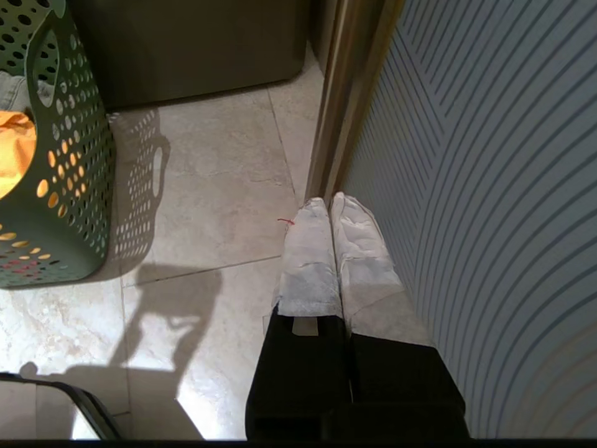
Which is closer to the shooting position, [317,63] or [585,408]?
[585,408]

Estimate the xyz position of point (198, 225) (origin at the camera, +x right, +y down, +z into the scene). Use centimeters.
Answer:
(-18.3, 0.3, 73.2)

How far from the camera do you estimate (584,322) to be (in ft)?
0.703

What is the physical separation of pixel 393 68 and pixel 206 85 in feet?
1.728

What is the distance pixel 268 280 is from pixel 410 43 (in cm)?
46.0

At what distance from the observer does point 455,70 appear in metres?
0.290

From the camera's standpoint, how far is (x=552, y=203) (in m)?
0.223

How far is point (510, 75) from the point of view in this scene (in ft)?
0.780

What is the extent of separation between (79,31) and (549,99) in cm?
69.5

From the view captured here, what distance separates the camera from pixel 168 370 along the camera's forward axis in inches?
24.53

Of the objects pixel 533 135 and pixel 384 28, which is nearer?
pixel 533 135

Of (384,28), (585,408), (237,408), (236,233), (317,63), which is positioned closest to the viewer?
(585,408)

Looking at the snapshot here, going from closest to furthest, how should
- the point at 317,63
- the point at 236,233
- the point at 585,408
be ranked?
the point at 585,408 < the point at 236,233 < the point at 317,63

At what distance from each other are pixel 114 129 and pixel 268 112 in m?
0.314

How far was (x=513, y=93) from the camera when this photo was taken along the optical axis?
0.238 meters

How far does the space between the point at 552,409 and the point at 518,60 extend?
0.698 feet

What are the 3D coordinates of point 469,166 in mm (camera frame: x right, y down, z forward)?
(124, -42, 294)

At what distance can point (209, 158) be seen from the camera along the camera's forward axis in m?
0.793

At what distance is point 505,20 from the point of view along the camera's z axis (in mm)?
234

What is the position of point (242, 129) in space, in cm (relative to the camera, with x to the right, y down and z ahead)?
(-11.6, -19.4, 82.8)

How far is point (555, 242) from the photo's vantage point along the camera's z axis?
0.225 metres

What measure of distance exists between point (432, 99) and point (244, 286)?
1.527 ft
